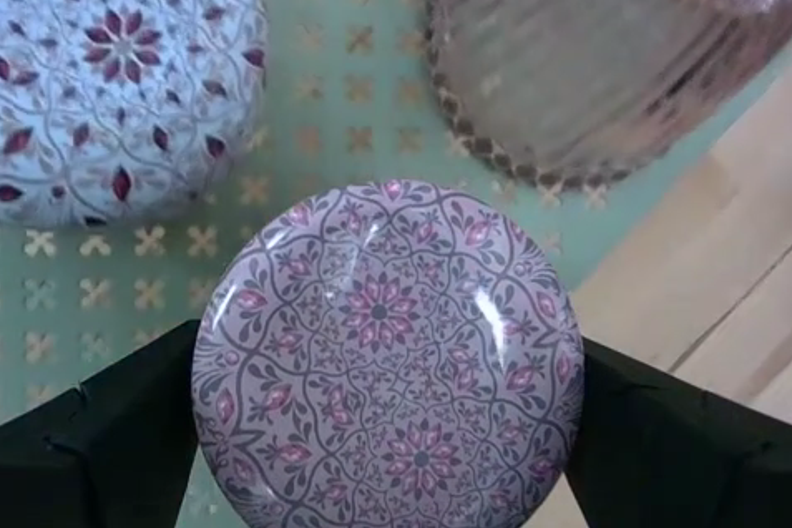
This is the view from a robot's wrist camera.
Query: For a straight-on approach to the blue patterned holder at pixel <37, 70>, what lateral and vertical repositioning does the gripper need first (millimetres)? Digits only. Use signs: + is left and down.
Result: (49, -54)
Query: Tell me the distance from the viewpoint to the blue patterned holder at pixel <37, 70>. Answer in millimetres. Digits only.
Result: 73
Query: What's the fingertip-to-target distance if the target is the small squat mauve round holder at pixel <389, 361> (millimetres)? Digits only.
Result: 27
